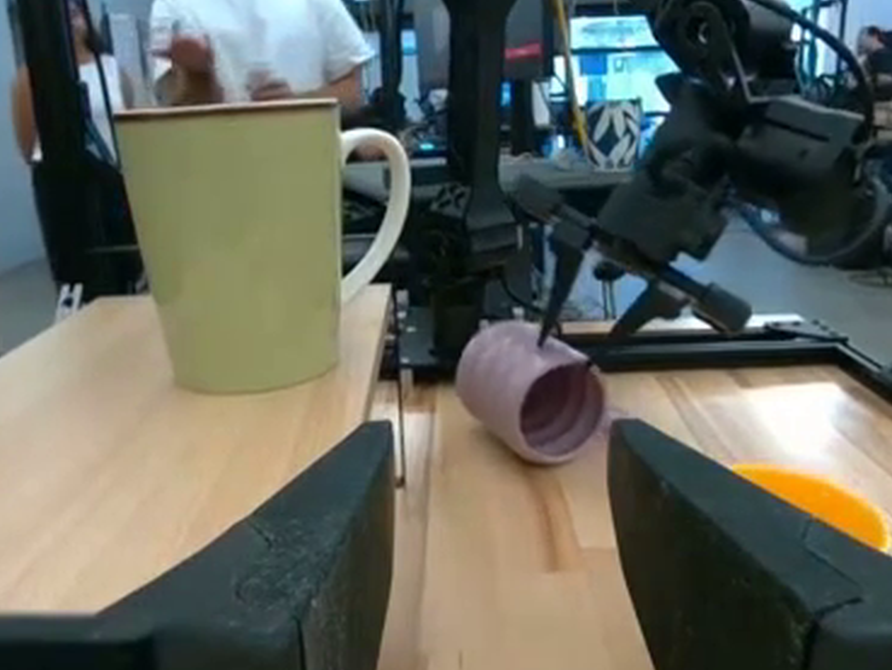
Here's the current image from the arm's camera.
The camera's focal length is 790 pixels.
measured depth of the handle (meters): 0.39
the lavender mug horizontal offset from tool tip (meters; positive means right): 0.05
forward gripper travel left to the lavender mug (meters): 0.40
